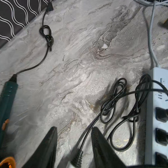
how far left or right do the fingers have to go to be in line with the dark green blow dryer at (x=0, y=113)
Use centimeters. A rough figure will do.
I'd say 18 cm left.
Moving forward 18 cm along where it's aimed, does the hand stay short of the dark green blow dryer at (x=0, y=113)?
No.
